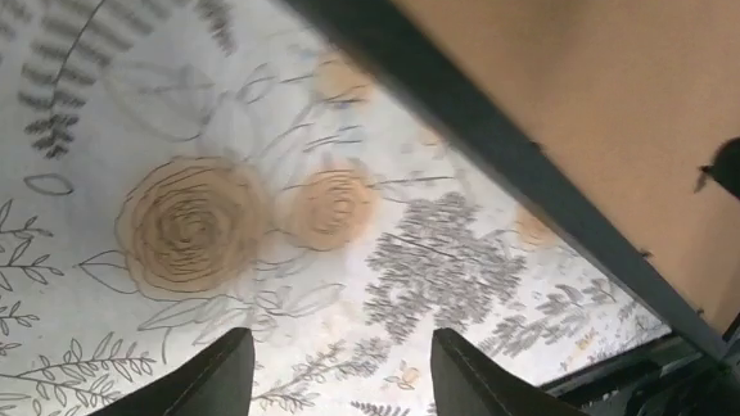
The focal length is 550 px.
Input: What's the sideways correction so the jaws line up with the plain brown fibreboard backing board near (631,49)? (in centimeters)
Output: To be in line with the plain brown fibreboard backing board, the fingertips should slide 10.1 cm to the right.
Input: Quick one: depth of the plain brown fibreboard backing board? (in centimeters)
Output: The plain brown fibreboard backing board sits 19.4 cm from the camera.
